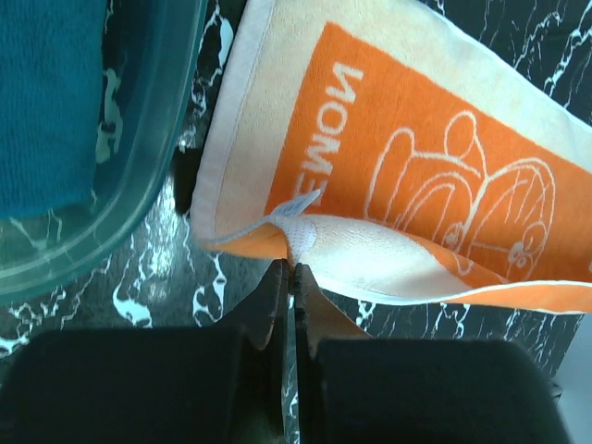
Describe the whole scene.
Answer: A dark gripper is pinching the edge of an orange and white towel with a cartoon face and lettering on it. The towel lies on a black surface with white marble-like veins. To the left is a translucent teal container with a blue-green cloth inside.
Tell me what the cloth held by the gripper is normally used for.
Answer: It is a towel, normally used for drying or wiping things.
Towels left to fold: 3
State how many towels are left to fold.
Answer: There are 3 towels left to fold.
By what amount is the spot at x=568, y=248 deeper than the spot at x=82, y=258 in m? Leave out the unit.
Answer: 0.310
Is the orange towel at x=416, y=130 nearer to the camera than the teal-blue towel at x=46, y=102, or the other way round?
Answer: teal-blue towel
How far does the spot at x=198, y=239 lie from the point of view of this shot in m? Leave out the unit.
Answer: 0.255
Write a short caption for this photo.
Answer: Gripper pinching a cartoon-print towel
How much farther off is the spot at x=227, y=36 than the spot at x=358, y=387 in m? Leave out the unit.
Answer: 0.191
